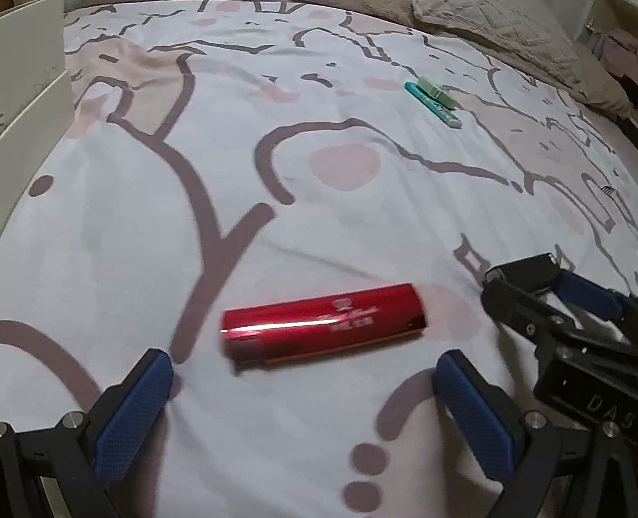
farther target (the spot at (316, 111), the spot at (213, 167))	The spot at (316, 111).
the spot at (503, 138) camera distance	11.2 inches.
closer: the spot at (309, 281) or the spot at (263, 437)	The spot at (263, 437).
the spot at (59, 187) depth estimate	5.4 inches.
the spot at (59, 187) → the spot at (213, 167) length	3.9 inches.
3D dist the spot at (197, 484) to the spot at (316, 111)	9.4 inches.
